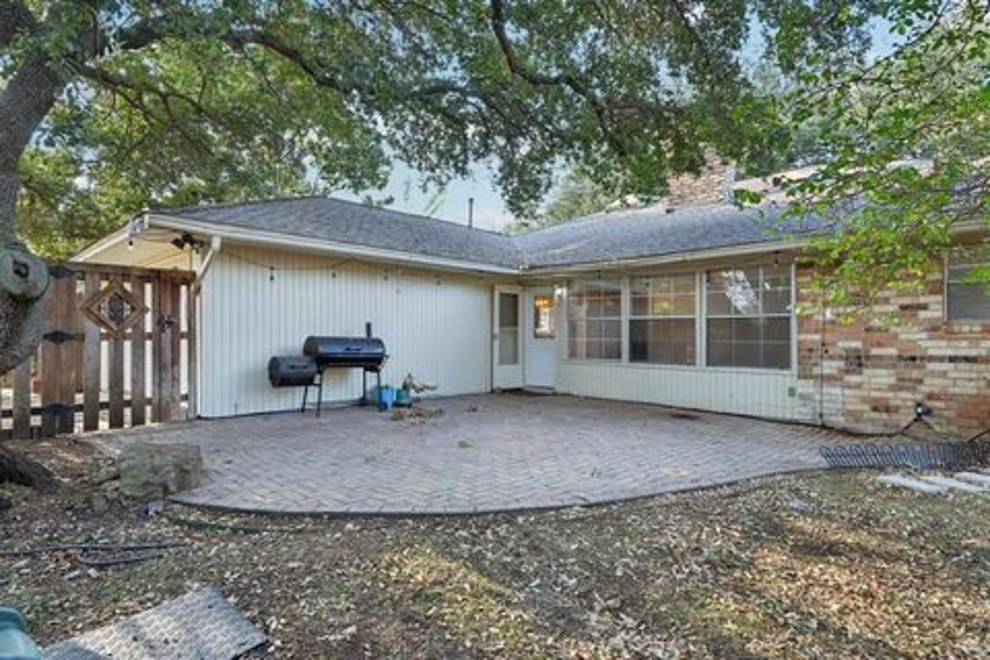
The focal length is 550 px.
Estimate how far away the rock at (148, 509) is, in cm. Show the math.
Edges: (135, 510), (164, 506)
Actual size ≈ 20.2 cm
Apparent size = √((164 - 135)² + (510 - 506)²) = 29 px
Distance from the camera = focal length × actual size / apparent size = 550 × 20.2 / 29 = 383.1 cm
